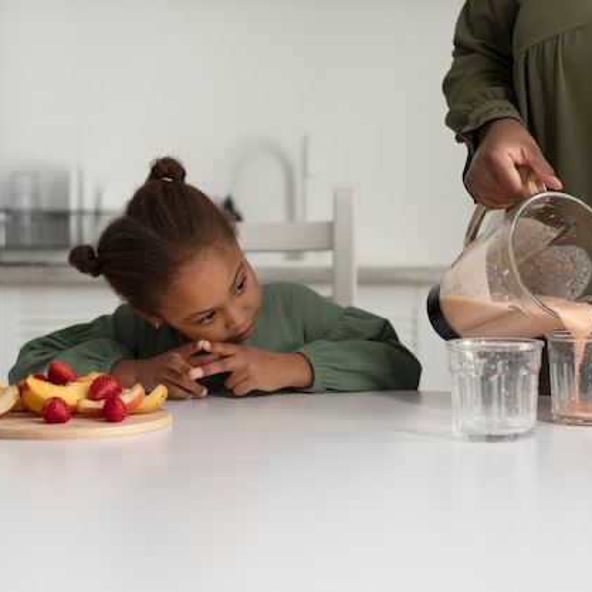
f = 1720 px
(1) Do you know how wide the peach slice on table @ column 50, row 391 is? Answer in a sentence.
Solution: The width of the peach slice on table @ column 50, row 391 is 0.03 m.
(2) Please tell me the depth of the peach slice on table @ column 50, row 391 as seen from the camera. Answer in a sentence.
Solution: The estimated depth of the peach slice on table @ column 50, row 391 from the camera is 1.70 m.
